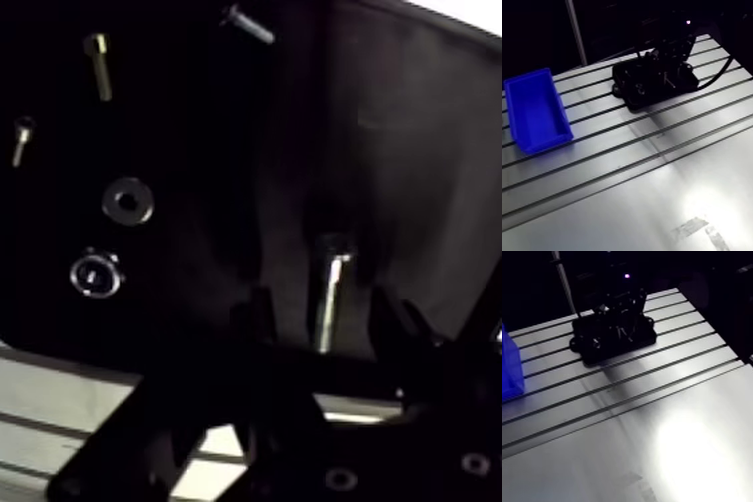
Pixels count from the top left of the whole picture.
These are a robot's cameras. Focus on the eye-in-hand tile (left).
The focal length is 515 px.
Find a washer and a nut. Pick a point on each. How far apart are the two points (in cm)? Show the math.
Washer: at (126, 200), depth: about 16.8 cm
Nut: at (94, 272), depth: about 17.8 cm
Gap in the image plane: about 2.8 cm
Depth gap = 17.8 - 16.8 = 1.0 cm
Straight-line distance = sqrt(gap in the image plane^2 + depth gap^2) = sqrt(2.8^2 + 1.0^2) = 3.0 cm
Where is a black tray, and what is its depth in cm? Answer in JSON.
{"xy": [444, 149], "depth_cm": 15.8}
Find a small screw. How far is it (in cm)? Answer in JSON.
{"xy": [23, 140], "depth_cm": 15.3}
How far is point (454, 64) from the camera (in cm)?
14.3
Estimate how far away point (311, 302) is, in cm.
18.5
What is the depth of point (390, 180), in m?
0.165
